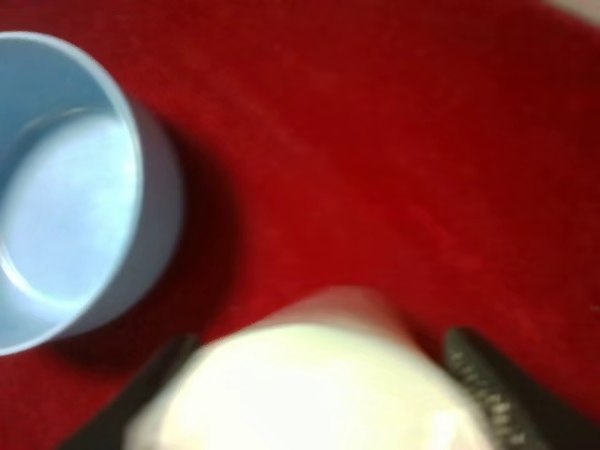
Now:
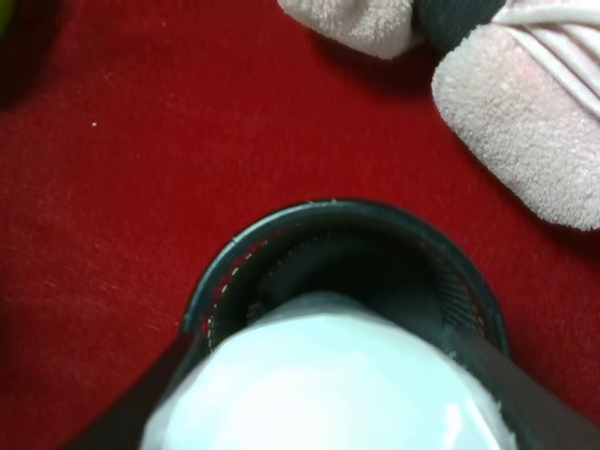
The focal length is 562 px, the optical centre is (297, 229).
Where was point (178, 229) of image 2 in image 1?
out of view
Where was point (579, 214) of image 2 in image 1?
out of view
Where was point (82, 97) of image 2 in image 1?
out of view
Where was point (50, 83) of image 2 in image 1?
out of view
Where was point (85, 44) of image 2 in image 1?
out of view
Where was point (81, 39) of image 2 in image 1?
out of view
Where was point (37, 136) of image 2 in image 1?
out of view
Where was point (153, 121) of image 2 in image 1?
out of view
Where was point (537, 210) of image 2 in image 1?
out of view
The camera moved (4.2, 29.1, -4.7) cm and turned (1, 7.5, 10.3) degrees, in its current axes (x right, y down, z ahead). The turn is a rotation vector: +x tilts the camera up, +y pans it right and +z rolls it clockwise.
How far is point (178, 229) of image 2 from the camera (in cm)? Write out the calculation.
In image 1: out of view, so can't triangulate
Depth ≈ 25.5 cm
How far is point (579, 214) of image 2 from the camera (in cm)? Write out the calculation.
In image 1: out of view, so can't triangulate
Depth ≈ 19.2 cm
